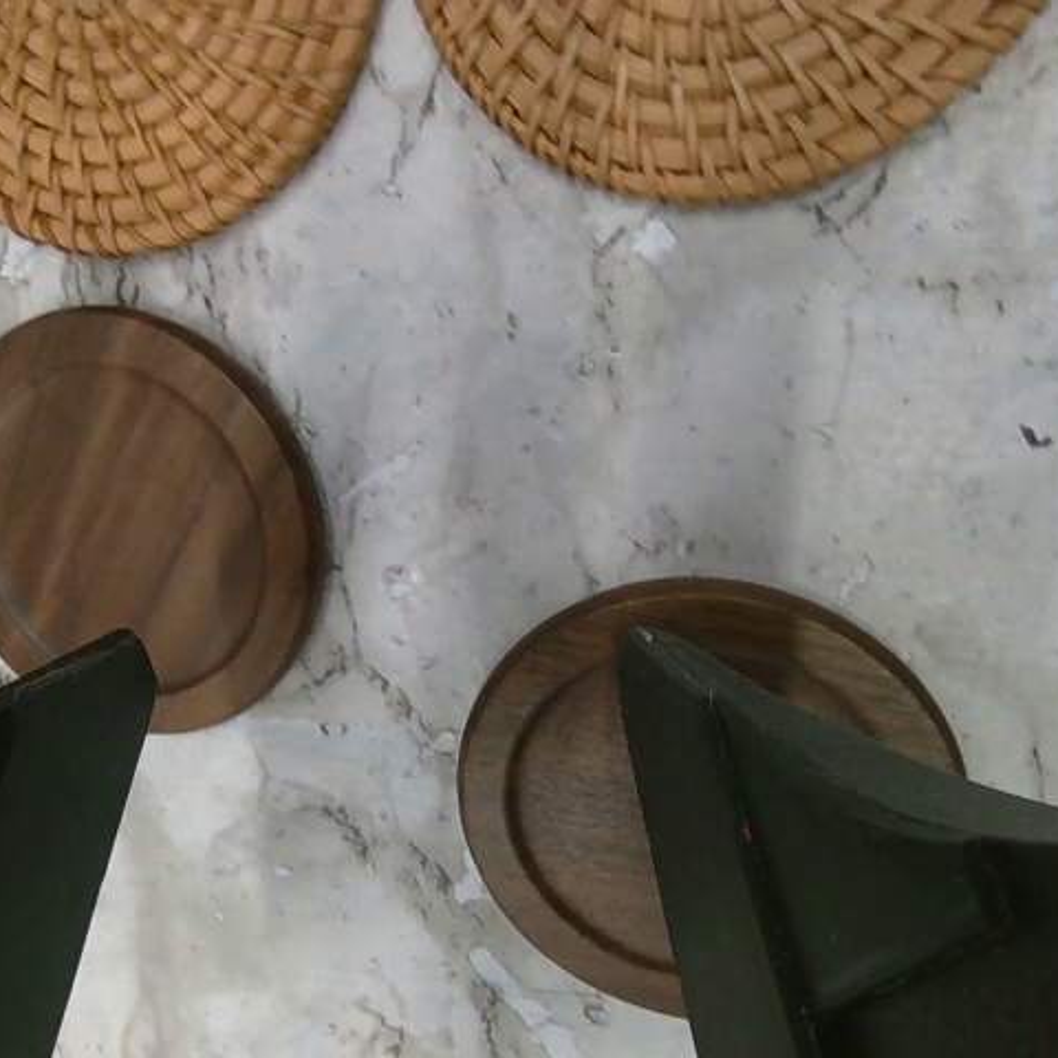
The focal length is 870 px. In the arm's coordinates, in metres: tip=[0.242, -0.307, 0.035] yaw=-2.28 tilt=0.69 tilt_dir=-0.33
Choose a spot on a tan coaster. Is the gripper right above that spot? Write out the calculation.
Tan coaster: pixel (111, 126)
Going straight down, the gripper lands at: (419, 610)
Offset right in the image ≈ -0.054 m
Offset up in the image ≈ 0.089 m
Image right, in the arm's axes = (cos(yaw), sin(yaw)) = (cos(-2.28), sin(-2.28)) = (-0.651, -0.759)
Image up, in the arm's axes = (-sin(yaw), cos(yaw)) = (0.759, -0.651)
Move = offset right * image right + offset up * image up = -0.054 * (-0.651, -0.759) + 0.089 * (0.759, -0.651) = (0.103, -0.017) m
New position = tip + move = (0.242, -0.307) + (0.103, -0.017) = (0.345, -0.324) m
Length of the move = sqrt(0.103^2 + (-0.017)^2) = 0.104 m
Lined up (within 0.02 m)? 0.104 >= 0.02, so no
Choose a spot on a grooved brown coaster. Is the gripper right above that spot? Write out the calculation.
Grooved brown coaster: pixel (124, 486)
Going straight down, the gripper lands at: (419, 610)
Offset right in the image ≈ -0.058 m
Offset up in the image ≈ 0.024 m
Image right, in the arm's axes = (cos(yaw), sin(yaw)) = (cos(-2.28), sin(-2.28)) = (-0.651, -0.759)
Image up, in the arm's axes = (-sin(yaw), cos(yaw)) = (0.759, -0.651)
Move = offset right * image right + offset up * image up = -0.058 * (-0.651, -0.759) + 0.024 * (0.759, -0.651) = (0.056, 0.028) m
New position = tip + move = (0.242, -0.307) + (0.056, 0.028) = (0.298, -0.279) m
Length of the move = sqrt(0.056^2 + 0.028^2) = 0.063 m
Lined up (within 0.02 m)? 0.063 >= 0.02, so no
